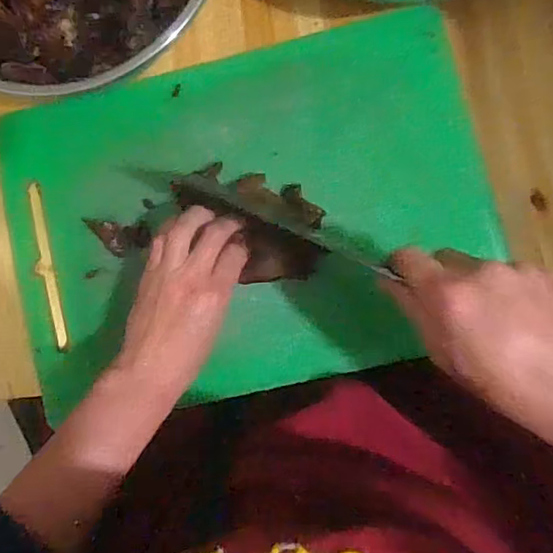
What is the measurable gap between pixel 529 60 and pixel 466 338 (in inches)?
13.95

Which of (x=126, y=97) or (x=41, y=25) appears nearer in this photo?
(x=41, y=25)

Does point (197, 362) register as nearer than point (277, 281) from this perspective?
Yes

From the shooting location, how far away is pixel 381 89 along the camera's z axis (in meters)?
0.509

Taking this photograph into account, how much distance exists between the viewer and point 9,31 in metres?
0.463

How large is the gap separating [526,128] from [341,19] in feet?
0.682

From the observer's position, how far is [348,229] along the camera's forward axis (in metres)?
0.497

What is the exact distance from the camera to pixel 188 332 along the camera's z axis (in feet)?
1.428

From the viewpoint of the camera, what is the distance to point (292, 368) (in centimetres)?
52.3

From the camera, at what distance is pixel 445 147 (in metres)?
0.509

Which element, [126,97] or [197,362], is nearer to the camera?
[197,362]

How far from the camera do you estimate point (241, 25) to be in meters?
0.539

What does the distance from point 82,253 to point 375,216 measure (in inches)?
11.15

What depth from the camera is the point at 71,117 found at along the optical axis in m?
0.518

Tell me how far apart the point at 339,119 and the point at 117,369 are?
301mm

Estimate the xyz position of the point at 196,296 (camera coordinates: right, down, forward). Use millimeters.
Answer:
(-65, 16, 438)

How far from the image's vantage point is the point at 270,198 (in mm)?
507

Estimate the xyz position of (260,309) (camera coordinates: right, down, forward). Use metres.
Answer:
(-0.017, 0.030, 0.520)

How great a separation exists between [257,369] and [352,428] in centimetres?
9.6

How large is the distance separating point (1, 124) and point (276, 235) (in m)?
0.302

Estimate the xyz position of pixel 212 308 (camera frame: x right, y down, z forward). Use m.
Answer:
(-0.053, 0.026, 0.446)
